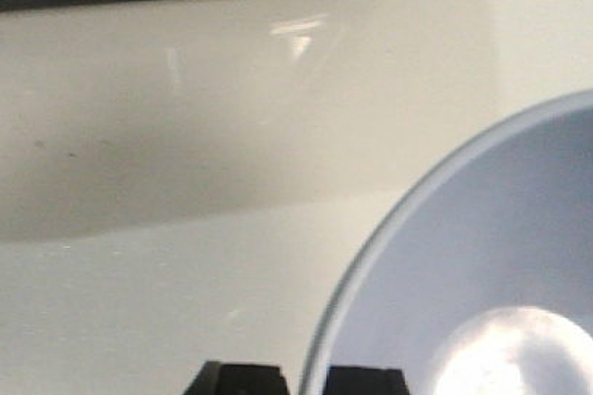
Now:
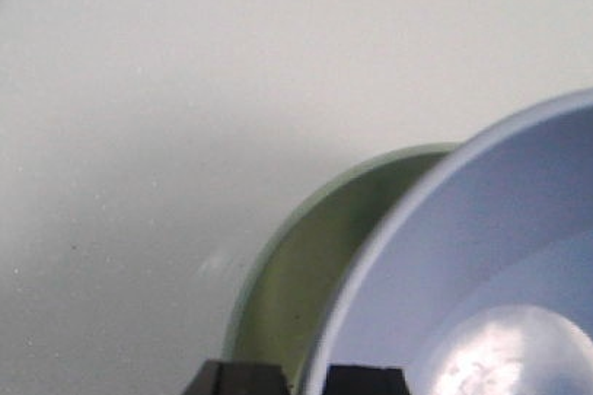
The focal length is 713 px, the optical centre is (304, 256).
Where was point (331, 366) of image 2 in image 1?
on the gripper
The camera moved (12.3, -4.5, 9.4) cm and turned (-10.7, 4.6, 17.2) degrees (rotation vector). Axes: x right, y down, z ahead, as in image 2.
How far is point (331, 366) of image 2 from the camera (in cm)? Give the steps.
Match in image 1: it moves with the camera, so can't triangulate
Depth by eye ≈ 11.5 cm
